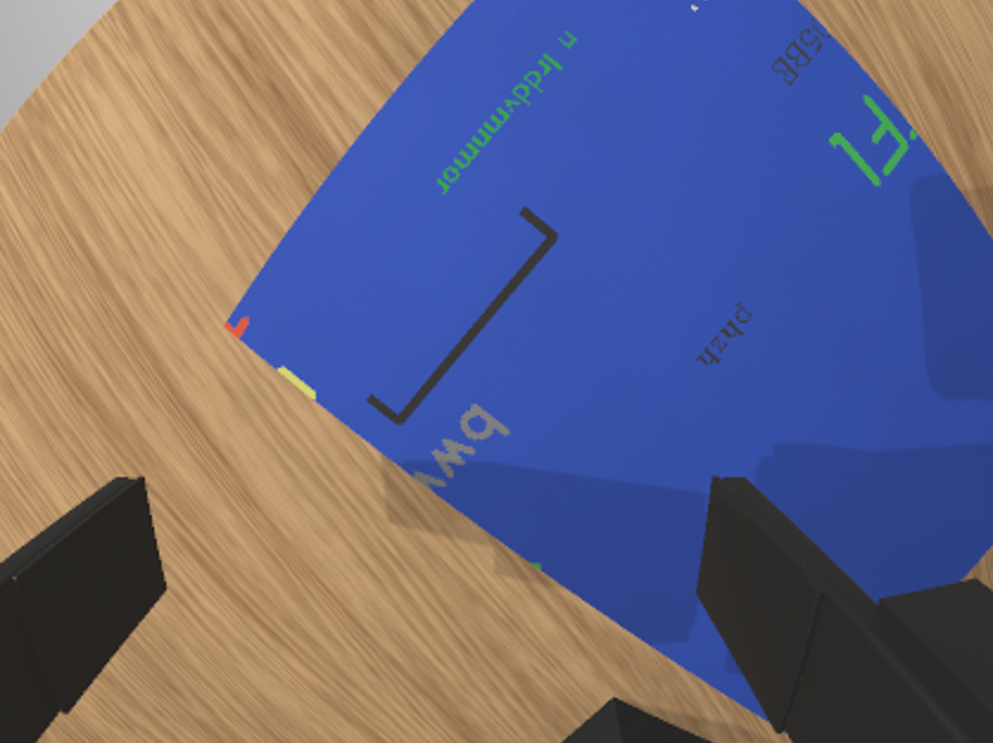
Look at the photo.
[INFO] the book camera range: 11.7cm.
[INFO] the book L/R of the gripper: Right.
[INFO] side shift to align with pixel 117,352: Left 8.8cm.
[INFO] Hand cam up/down from the gripper axis for the book: Up.
[INFO] remaining end effector advance to pixel 376,421: 2.9cm.
[INFO] end effector aim correction toward pixel 376,421: Left 1.1cm, up 1.3cm.
